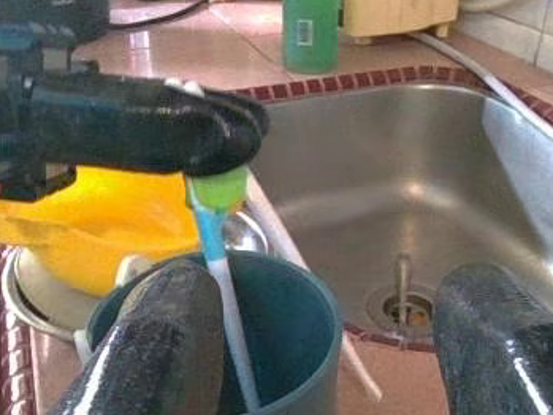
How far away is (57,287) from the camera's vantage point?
1.031 feet

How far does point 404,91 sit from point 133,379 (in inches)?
26.72

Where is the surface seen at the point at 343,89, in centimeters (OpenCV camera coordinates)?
(7.2, -12.5, 69.2)

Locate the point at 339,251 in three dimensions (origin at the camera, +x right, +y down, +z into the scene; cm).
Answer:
(7.0, 4.9, 69.9)

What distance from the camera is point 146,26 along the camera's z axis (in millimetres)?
888

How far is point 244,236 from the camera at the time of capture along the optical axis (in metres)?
0.320

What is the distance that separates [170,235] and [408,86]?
0.447 metres

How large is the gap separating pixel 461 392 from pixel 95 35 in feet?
2.698

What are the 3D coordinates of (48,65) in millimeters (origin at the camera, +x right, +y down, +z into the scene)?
(-76, -47, 217)

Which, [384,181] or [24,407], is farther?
[384,181]

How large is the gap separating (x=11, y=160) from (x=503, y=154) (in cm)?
55.9

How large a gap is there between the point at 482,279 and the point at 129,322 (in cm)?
5.0

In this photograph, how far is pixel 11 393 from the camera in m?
0.306

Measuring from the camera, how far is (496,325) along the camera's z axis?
0.250 ft

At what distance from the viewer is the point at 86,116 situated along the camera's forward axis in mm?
204

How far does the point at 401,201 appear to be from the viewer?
2.463 ft

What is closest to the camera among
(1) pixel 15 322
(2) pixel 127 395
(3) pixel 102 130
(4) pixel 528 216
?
(2) pixel 127 395

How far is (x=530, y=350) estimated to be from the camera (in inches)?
2.70

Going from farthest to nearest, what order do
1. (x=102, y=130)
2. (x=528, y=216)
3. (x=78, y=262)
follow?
(x=528, y=216), (x=78, y=262), (x=102, y=130)

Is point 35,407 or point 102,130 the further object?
point 35,407

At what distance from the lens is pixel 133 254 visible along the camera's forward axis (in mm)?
290

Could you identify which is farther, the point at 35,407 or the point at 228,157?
the point at 35,407

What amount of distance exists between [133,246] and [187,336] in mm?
226
